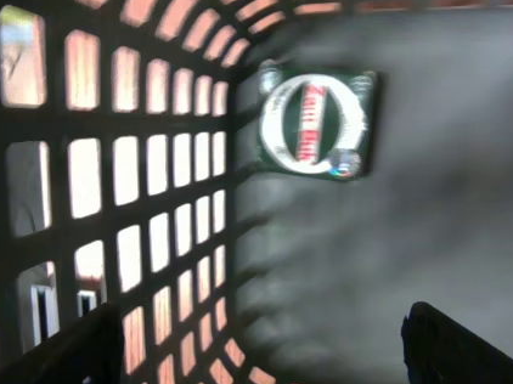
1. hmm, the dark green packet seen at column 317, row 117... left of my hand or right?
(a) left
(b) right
(b)
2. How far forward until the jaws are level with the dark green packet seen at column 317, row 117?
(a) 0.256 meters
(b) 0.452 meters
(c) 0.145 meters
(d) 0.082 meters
(c)
